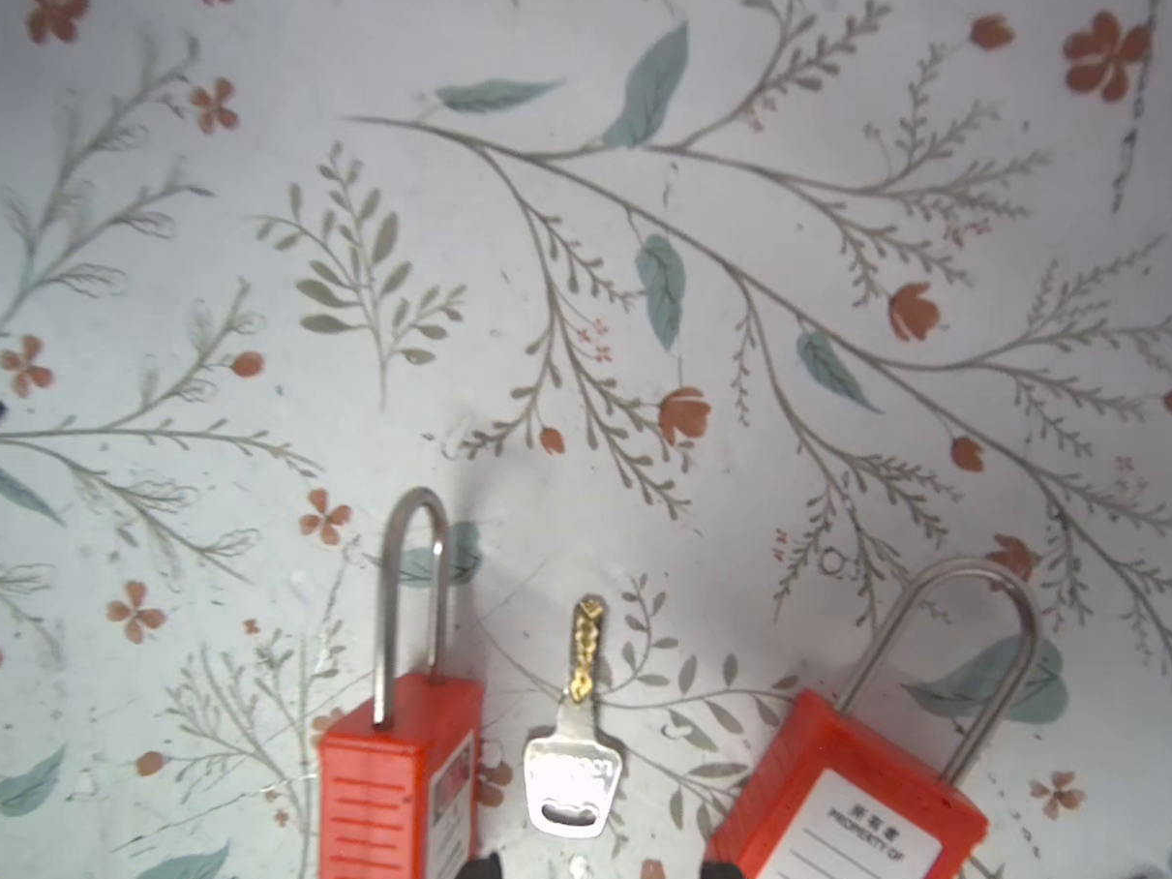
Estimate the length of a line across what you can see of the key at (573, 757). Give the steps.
Real span ≈ 5.0 cm
Opposite edges: (573, 615), (573, 837)
Span in the image = 837 - 615 = 222 px
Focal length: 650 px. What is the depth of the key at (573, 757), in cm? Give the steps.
Depth = focal length · real span / span in the image = 650 · 5.0 / 222 = 14.6 cm
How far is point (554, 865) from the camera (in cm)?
15.7
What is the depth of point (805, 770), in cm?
13.0
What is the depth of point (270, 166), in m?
0.152
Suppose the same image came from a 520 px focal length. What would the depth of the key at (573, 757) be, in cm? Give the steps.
Depth = focal length · real span / span in the image = 520 · 5.0 / 222 = 11.7 cm
